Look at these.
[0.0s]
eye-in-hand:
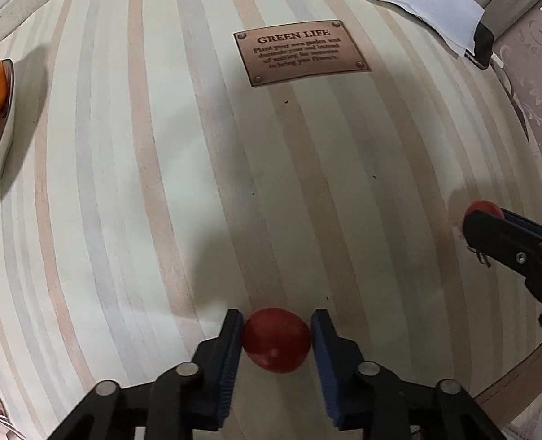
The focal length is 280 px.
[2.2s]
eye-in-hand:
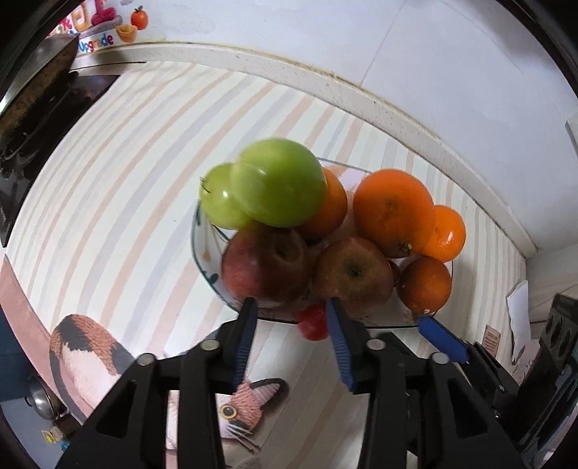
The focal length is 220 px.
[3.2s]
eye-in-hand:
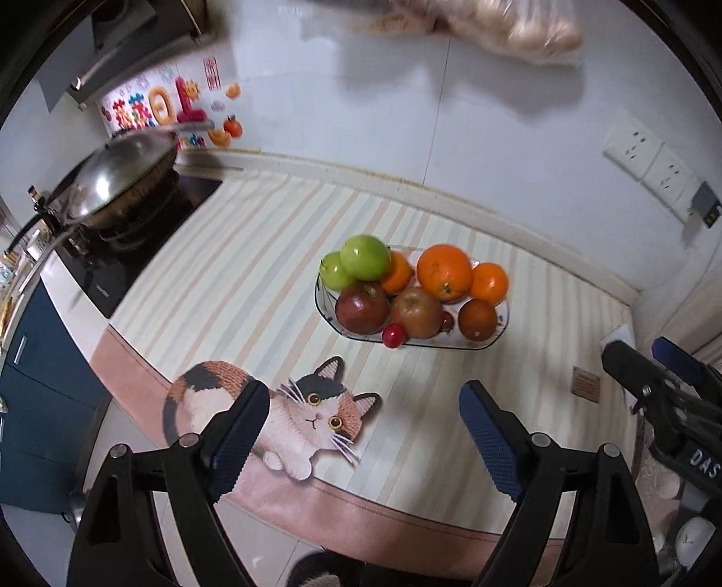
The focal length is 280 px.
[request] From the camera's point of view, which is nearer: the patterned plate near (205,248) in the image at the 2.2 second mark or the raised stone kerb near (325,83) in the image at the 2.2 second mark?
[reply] patterned plate
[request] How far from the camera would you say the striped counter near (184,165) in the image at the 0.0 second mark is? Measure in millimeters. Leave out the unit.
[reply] 133
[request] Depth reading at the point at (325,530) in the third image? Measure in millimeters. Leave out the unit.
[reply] 240
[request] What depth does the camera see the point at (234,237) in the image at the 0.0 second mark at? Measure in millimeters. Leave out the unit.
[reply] 129
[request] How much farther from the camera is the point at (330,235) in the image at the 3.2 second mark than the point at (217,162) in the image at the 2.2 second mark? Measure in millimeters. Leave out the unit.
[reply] 237
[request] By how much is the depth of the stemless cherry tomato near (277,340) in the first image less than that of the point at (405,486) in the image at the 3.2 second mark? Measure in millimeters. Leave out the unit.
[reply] 169
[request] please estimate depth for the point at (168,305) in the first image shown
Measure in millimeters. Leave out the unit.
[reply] 125
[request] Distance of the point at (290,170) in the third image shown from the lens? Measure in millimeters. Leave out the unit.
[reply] 536
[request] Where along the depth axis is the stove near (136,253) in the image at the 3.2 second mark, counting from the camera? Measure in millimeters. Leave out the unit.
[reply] 433
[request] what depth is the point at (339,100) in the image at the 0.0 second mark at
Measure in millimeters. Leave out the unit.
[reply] 139
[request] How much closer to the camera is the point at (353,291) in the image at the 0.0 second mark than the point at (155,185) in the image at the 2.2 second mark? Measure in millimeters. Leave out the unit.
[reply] 76
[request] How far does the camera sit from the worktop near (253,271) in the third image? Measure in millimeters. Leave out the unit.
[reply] 418
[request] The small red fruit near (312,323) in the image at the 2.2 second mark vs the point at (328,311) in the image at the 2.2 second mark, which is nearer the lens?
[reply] point at (328,311) in the image at the 2.2 second mark
